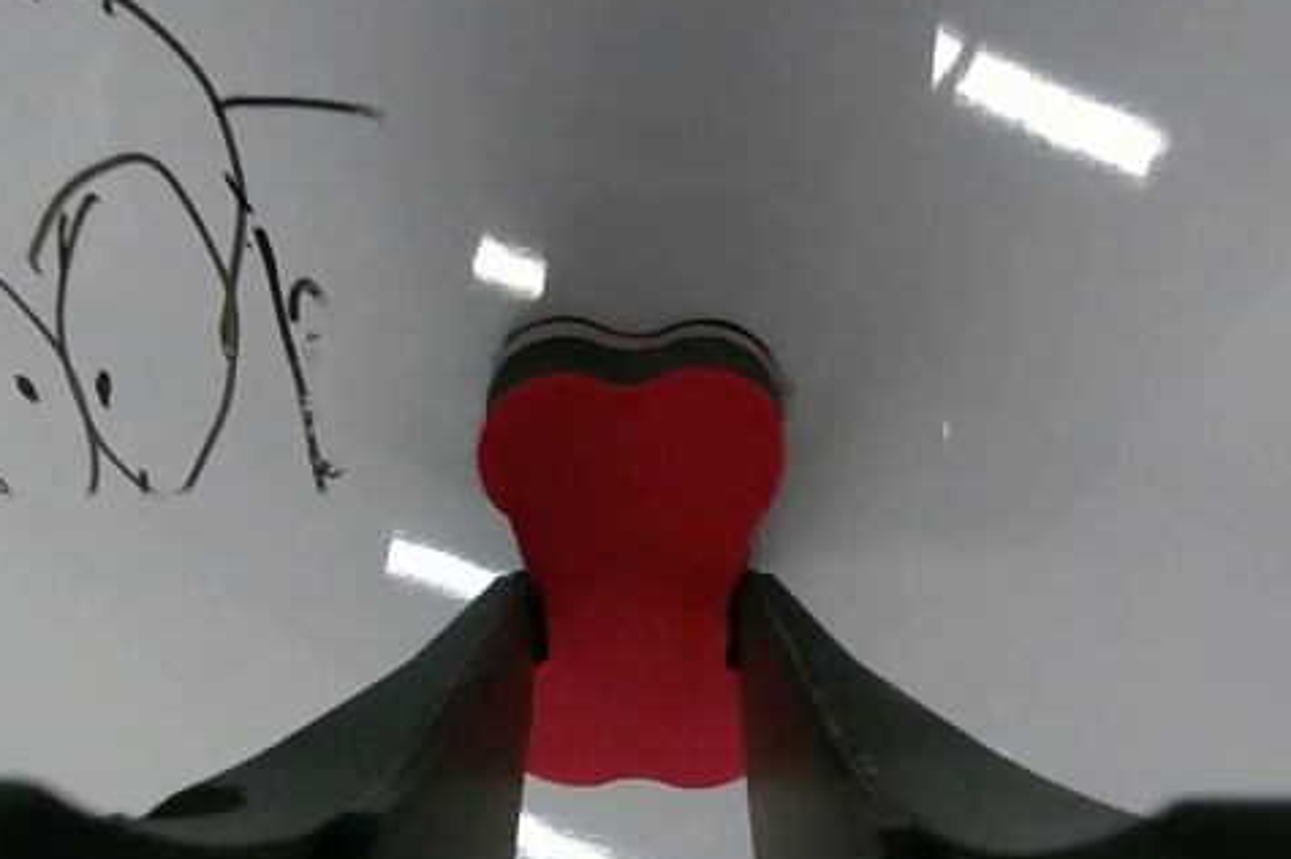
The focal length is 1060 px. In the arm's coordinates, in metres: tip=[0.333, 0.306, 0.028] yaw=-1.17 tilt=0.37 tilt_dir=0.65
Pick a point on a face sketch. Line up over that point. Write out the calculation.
Face sketch: at (69, 303)
Spot straight below the gripper: (632, 604)
Error right in the image: about -0.083 m
Error up in the image: about 0.036 m
Image right, in the arm's axes = (cos(yaw), sin(yaw)) = (cos(-1.17), sin(-1.17)) = (0.390, -0.921)
Image up, in the arm's axes = (-sin(yaw), cos(yaw)) = (0.921, 0.390)
Move = error right * image right + error up * image up = -0.083 * (0.390, -0.921) + 0.036 * (0.921, 0.390) = (0.001, 0.090) m
New position = tip + move = (0.333, 0.306) + (0.001, 0.090) = (0.334, 0.396) m
Length of the move = sqrt(0.001^2 + 0.090^2) = 0.090 m
Lined up already (within 0.02 m)? 0.090 >= 0.02, so no
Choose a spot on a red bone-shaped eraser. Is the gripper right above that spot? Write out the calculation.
Red bone-shaped eraser: at (634, 463)
Spot straight below the gripper: (632, 604)
Error right in the image: about 0.000 m
Error up in the image: about 0.024 m
Image right, in the arm's axes = (cos(yaw), sin(yaw)) = (cos(-1.17), sin(-1.17)) = (0.390, -0.921)
Image up, in the arm's axes = (-sin(yaw), cos(yaw)) = (0.921, 0.390)
Move = error right * image right + error up * image up = 0.000 * (0.390, -0.921) + 0.024 * (0.921, 0.390) = (0.022, 0.009) m
New position = tip + move = (0.333, 0.306) + (0.022, 0.009) = (0.355, 0.315) m
Length of the move = sqrt(0.022^2 + 0.009^2) = 0.024 m
Lined up (within 0.02 m)? 0.024 >= 0.02, so no
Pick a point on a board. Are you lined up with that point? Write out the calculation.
Board: at (1074, 357)
Spot straight below the gripper: (632, 604)
Error right in the image: about 0.058 m
Error up in the image: about 0.033 m
Image right, in the arm's axes = (cos(yaw), sin(yaw)) = (cos(-1.17), sin(-1.17)) = (0.390, -0.921)
Image up, in the arm's axes = (-sin(yaw), cos(yaw)) = (0.921, 0.390)
Move = error right * image right + error up * image up = 0.058 * (0.390, -0.921) + 0.033 * (0.921, 0.390) = (0.053, -0.041) m
New position = tip + move = (0.333, 0.306) + (0.053, -0.041) = (0.386, 0.265) m
Length of the move = sqrt(0.053^2 + (-0.041)^2) = 0.067 m
Lined up (within 0.02 m)? 0.067 >= 0.02, so no
